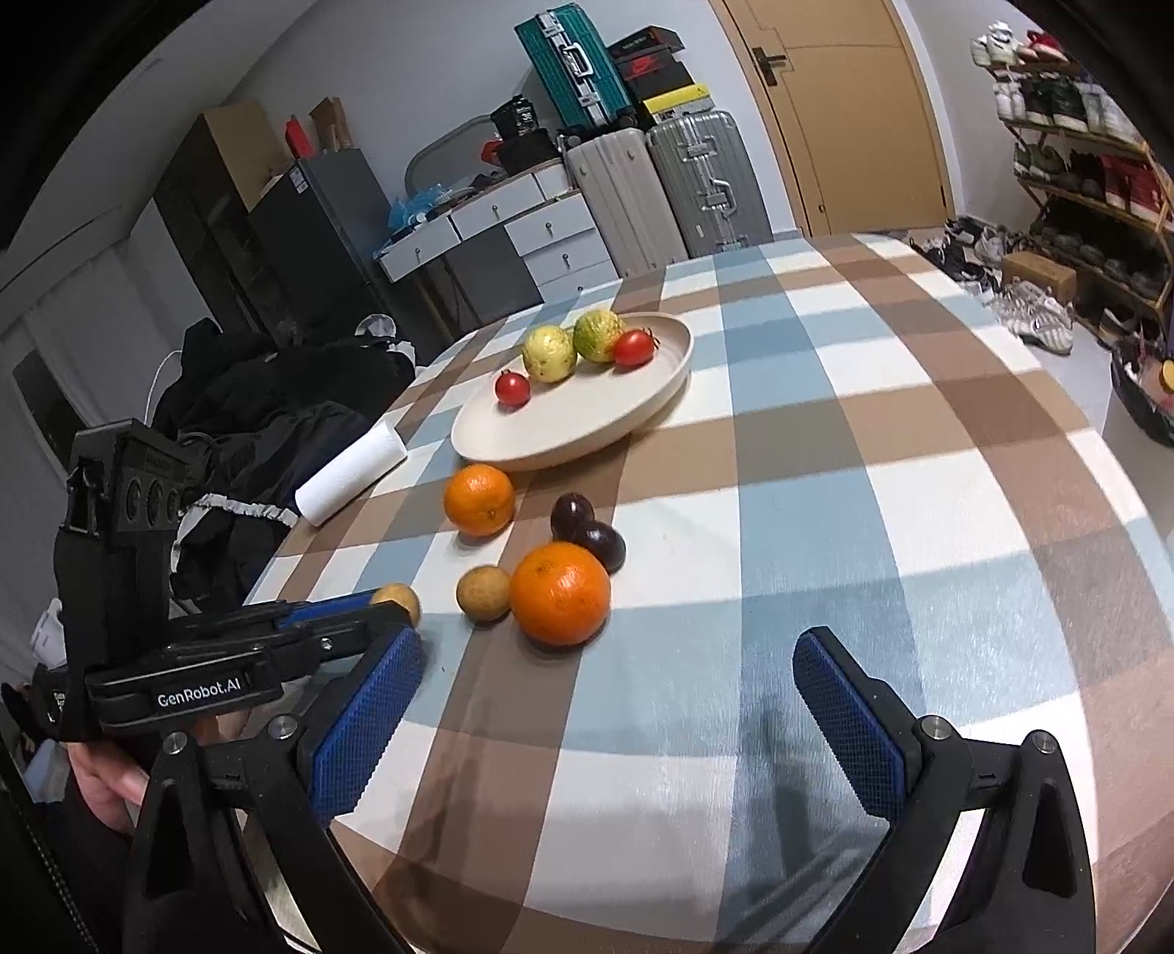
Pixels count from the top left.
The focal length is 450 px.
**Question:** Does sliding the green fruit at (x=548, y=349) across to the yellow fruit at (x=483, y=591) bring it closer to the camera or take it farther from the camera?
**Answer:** closer

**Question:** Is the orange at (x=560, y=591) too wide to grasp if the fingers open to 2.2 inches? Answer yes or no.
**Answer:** no

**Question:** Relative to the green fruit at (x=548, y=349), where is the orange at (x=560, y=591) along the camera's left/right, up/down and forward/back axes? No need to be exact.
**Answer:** 1 inch to the right, 6 inches down, 7 inches back

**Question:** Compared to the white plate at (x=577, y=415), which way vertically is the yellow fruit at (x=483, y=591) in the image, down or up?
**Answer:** down

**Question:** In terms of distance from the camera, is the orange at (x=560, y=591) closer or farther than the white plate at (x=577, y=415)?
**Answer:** closer

